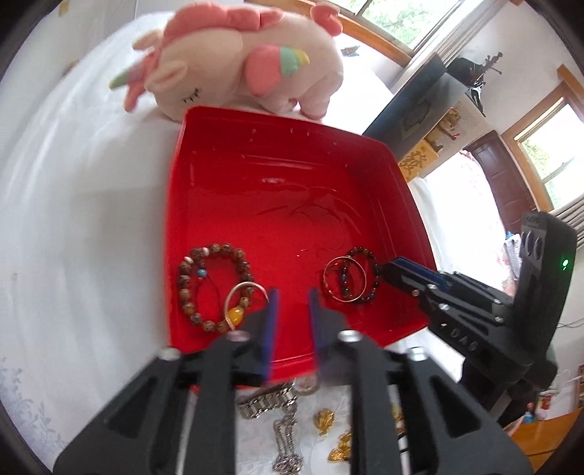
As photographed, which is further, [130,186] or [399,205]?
[399,205]

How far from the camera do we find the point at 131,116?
20.9cm

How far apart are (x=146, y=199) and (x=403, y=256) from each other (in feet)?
0.962

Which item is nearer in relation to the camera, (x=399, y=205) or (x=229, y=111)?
(x=229, y=111)

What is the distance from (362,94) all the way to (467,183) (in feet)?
5.439

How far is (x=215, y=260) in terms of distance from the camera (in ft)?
0.625

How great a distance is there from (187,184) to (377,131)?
0.260 meters

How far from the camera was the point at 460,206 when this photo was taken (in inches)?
18.25

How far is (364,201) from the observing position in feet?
0.984

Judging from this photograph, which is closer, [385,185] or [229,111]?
[229,111]

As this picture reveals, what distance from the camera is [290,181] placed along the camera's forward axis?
26.3cm

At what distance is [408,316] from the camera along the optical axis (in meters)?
0.230

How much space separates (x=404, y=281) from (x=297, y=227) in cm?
12.6

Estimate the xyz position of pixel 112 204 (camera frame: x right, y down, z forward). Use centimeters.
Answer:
(-18.0, -3.6, 16.8)

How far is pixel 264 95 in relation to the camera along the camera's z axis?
0.198 metres

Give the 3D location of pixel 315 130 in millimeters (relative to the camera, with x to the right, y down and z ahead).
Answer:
(25, -123, 232)

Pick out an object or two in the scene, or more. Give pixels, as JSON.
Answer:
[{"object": "silver metal chain", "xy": [288, 428]}]

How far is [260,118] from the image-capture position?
0.664ft
